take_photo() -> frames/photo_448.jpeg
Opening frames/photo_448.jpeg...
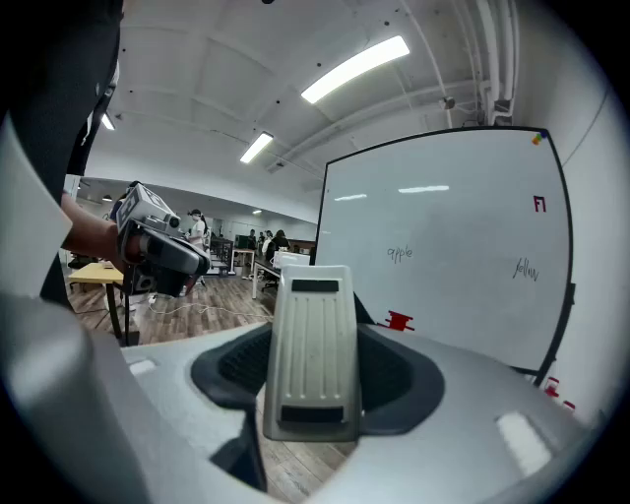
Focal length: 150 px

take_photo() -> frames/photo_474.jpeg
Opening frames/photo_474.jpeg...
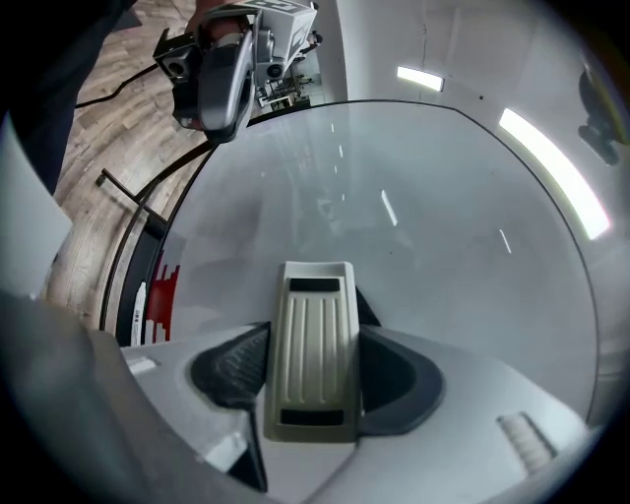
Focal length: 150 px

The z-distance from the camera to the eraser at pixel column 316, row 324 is 0.08 meters.
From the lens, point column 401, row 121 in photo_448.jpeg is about 2.10 meters away.
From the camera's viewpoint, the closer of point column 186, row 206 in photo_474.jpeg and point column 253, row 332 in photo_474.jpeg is point column 253, row 332 in photo_474.jpeg.
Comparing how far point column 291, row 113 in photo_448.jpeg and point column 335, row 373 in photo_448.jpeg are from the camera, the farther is point column 291, row 113 in photo_448.jpeg.
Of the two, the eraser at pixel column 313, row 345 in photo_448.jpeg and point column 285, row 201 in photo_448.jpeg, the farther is point column 285, row 201 in photo_448.jpeg.
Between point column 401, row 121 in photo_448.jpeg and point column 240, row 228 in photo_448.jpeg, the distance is 5.86 meters.
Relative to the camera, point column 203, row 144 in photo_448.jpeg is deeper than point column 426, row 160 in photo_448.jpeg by 2.31 meters.
